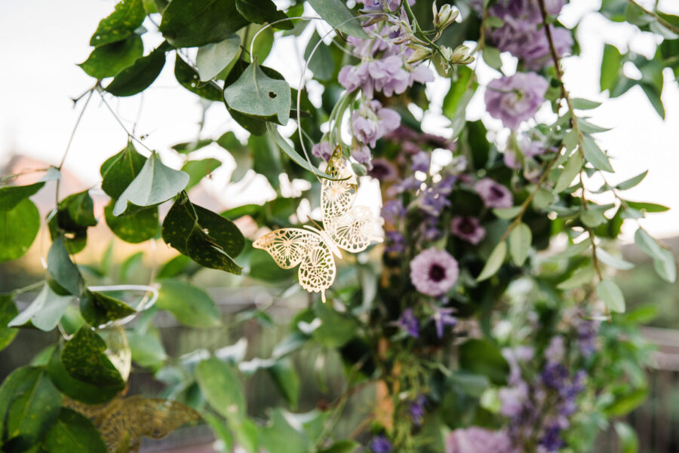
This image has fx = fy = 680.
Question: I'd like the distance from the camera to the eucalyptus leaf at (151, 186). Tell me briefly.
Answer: Roughly 17.7 in from the viewpoint.

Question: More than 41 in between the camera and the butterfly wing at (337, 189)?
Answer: No

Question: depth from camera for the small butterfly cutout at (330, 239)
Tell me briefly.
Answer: Depth: 19.0 in.

